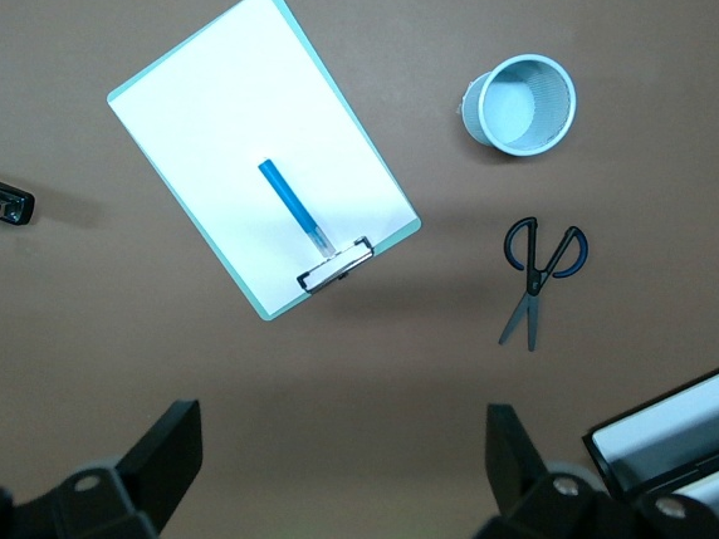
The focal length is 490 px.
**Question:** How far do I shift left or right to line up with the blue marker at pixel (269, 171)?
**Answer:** 4.2 inches to the left

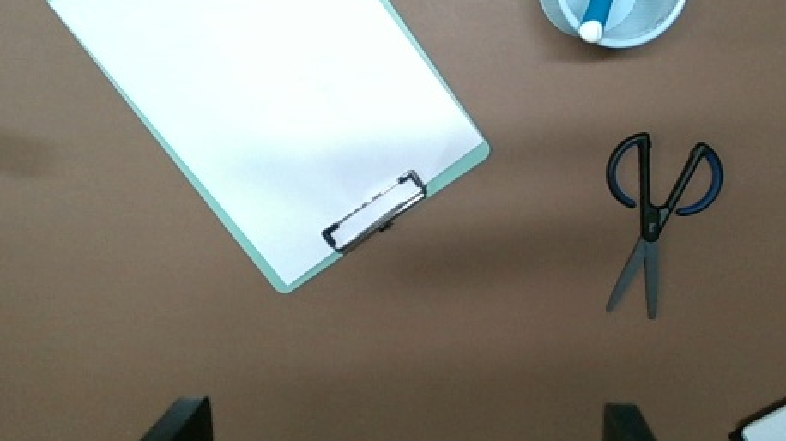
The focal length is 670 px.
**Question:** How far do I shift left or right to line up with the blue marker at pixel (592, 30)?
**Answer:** 3.9 inches to the right

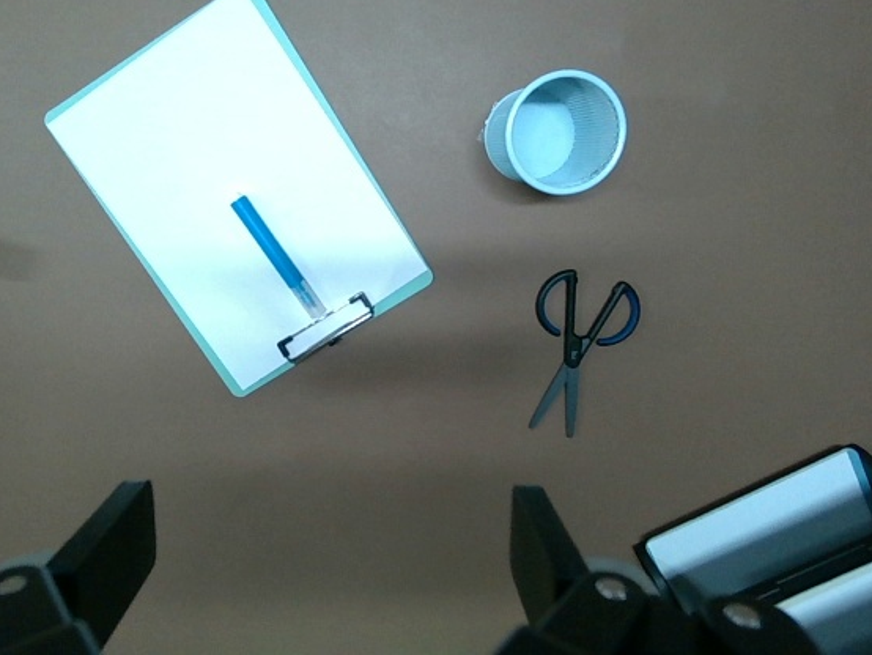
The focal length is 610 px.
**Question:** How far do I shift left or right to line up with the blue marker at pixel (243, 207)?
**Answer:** 4.1 inches to the left

